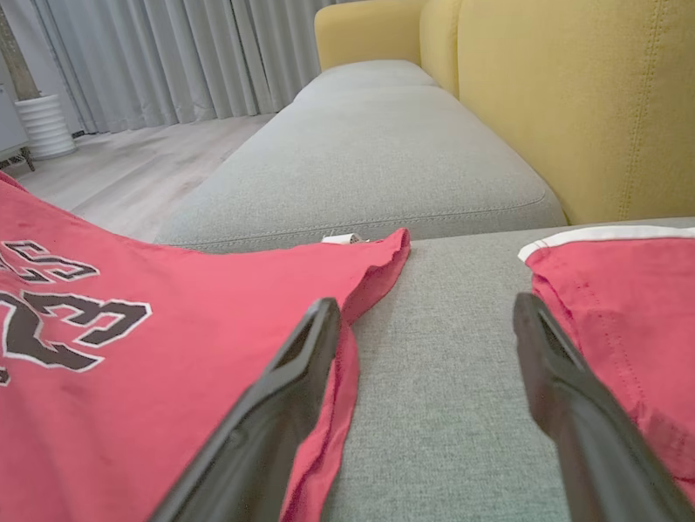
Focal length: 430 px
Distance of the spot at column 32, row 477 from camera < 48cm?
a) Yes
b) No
a)
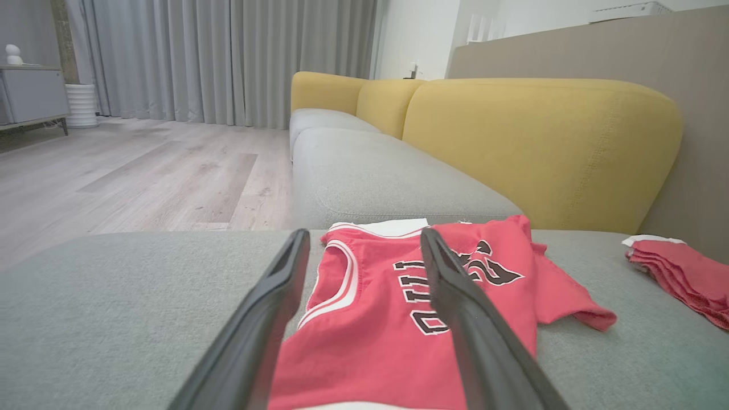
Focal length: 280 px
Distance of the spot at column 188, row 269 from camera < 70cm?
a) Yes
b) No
a)
